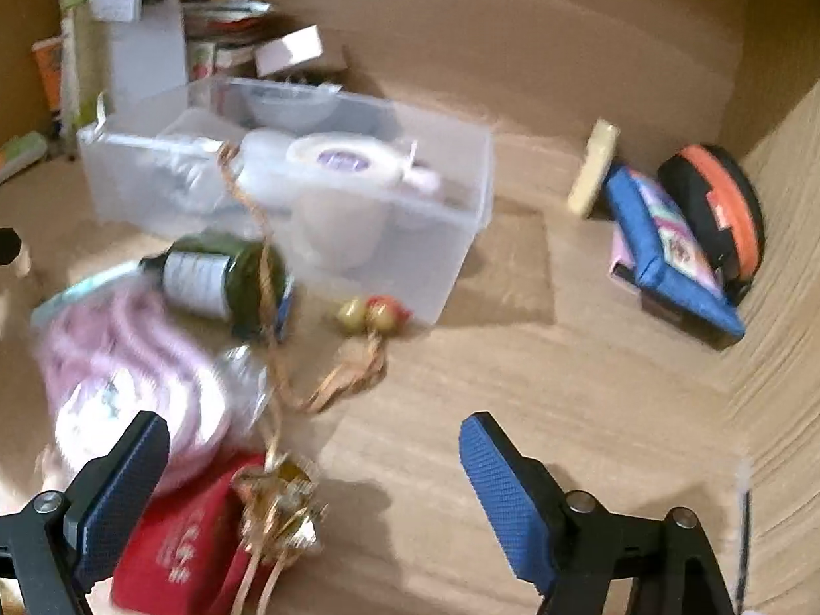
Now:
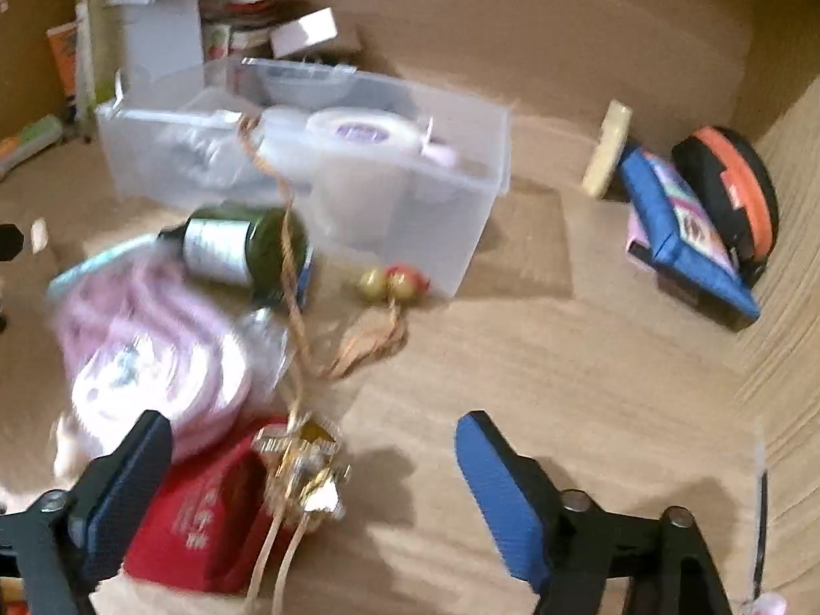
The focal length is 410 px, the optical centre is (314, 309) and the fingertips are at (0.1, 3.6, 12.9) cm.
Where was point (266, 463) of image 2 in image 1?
[245, 499]
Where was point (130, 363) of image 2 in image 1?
[112, 399]
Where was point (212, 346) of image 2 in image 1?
[191, 382]
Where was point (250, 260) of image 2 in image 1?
[229, 293]
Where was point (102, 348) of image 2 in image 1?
[84, 383]
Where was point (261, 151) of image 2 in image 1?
[240, 181]
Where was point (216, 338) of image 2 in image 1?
[196, 374]
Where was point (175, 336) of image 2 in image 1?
[155, 372]
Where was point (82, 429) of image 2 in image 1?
[65, 464]
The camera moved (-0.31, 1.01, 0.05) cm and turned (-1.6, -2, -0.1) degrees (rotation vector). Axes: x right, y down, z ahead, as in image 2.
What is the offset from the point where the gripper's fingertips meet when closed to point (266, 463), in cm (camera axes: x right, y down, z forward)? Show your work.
In image 1: (245, 499)
Lens distortion: too large to triangulate
Depth ~ 13.0 cm
Right of the camera ~ -1.6 cm
Down from the camera ~ 5.2 cm
From the fingertips = (right, down, depth) - fingertips = (-1.6, 5.2, 13.0) - (0.1, 3.6, 12.9) = (-1.7, 1.6, 0.1) cm
Between the fingers? maybe
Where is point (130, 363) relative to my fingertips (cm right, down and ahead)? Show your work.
In image 1: (112, 399)
Lens distortion: too large to triangulate
Depth ~ 15.1 cm
Right of the camera ~ -7.3 cm
Down from the camera ~ 2.2 cm
From the fingertips = (right, down, depth) - fingertips = (-7.3, 2.2, 15.1) - (0.1, 3.6, 12.9) = (-7.4, -1.4, 2.2) cm
Between the fingers? no
